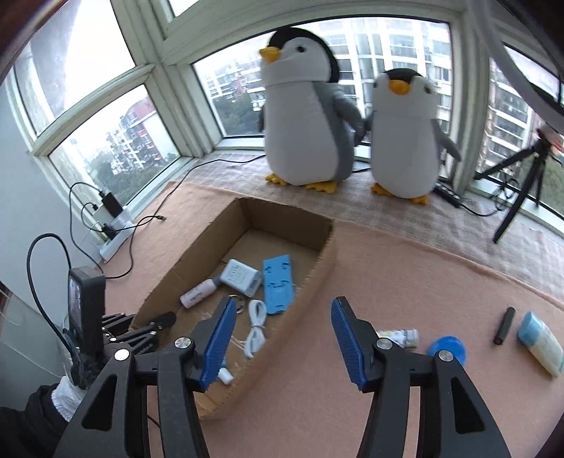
Estimate depth: the small labelled bottle at pixel [402, 336]. Don't guess: give "absent" if it isn't shown. 19.4 cm
Give me the depth of the point at [424, 213]. 29.9 cm
